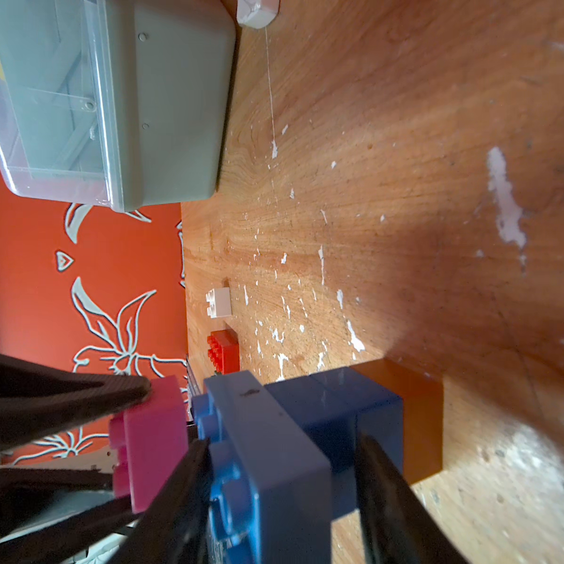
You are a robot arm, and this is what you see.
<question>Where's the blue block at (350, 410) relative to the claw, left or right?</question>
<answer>Right, I think.</answer>
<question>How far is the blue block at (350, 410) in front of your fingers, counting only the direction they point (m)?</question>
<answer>About 0.010 m along the axis.</answer>
